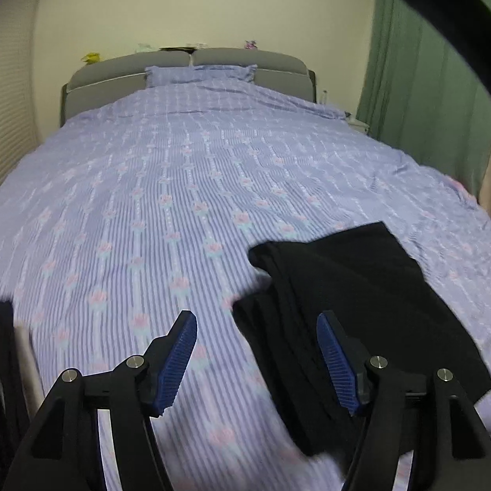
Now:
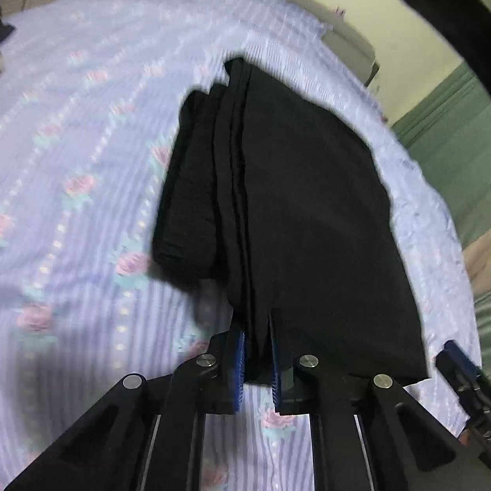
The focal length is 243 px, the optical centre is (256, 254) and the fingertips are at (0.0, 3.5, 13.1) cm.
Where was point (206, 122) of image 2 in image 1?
[271, 319]
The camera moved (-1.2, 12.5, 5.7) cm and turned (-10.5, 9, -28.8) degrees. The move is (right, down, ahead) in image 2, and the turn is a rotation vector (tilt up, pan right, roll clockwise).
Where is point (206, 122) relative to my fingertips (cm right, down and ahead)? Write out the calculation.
Same point in image 1: (271, 319)
Lens distortion: too large to triangulate
Depth ≈ 16.3 cm
Right of the camera ≈ -3.8 cm
Down from the camera ≈ -10.1 cm
From the fingertips = (right, down, depth) - fingertips = (-3.8, -10.1, 16.3) - (0.0, 3.5, 13.1) = (-3.8, -13.6, 3.2) cm
Would closing now pinch that exact spot? no
